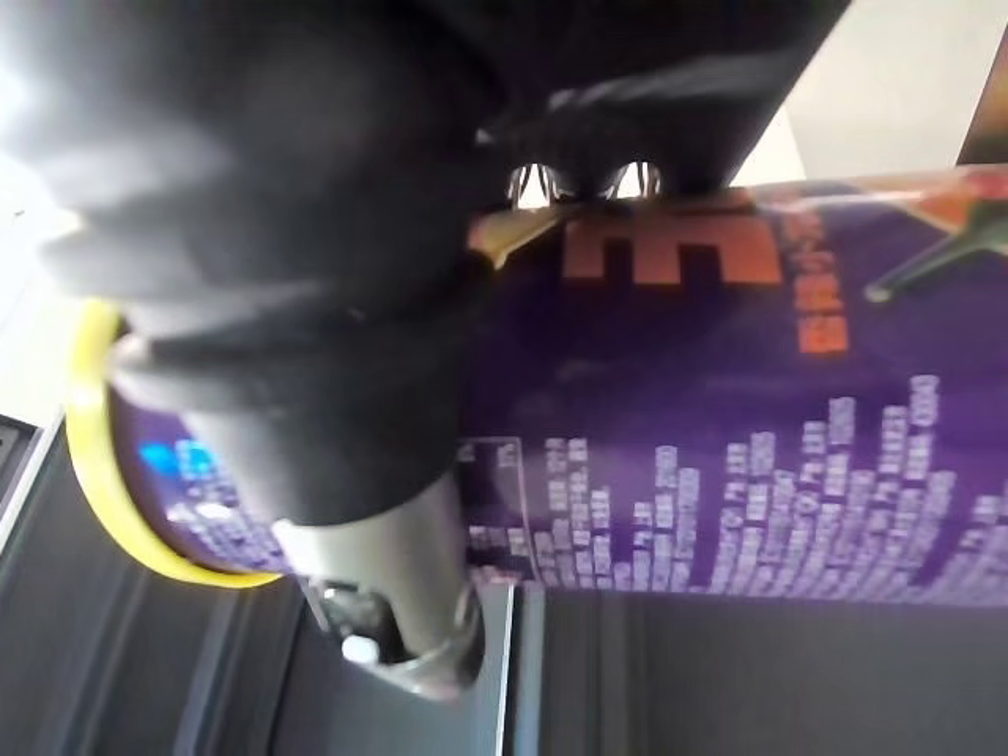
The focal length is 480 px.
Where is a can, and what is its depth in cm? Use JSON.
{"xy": [736, 392], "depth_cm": 6.9}
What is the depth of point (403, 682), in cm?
8.4
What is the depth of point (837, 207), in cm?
7.6
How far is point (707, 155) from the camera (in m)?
0.082
